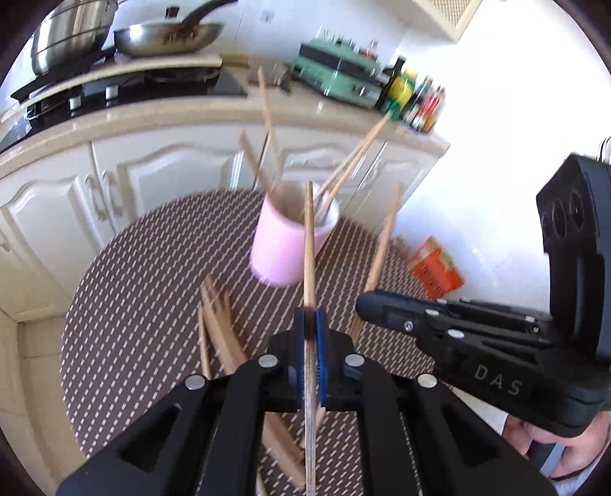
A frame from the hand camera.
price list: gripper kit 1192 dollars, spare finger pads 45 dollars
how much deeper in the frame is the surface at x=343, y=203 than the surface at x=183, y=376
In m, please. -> ~0.677 m.
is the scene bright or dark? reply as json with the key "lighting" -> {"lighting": "bright"}
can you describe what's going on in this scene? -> a black gripper is holding a thin wooden stick upright over a round table with a brown patterned cover. a cup with more sticks in it stands on the table, and other sticks lie nearby. behind it is a kitchen counter with white cabinets, a stove with cookware, a green appliance and some bottles.
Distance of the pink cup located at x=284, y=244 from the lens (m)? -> ~0.237 m.
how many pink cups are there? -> just one
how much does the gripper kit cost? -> 1192 dollars
